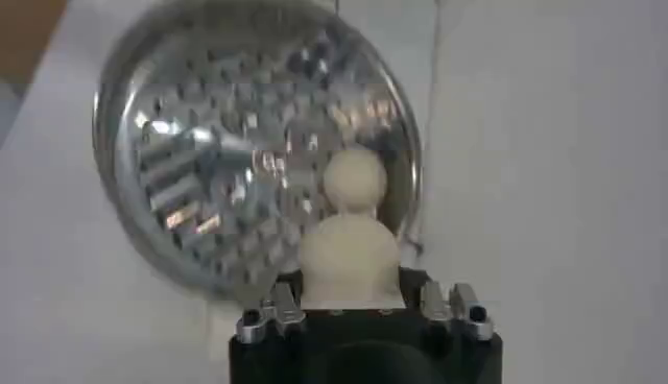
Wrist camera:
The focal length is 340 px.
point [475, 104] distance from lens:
0.584 m
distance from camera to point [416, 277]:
0.191 m
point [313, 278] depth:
0.196 m
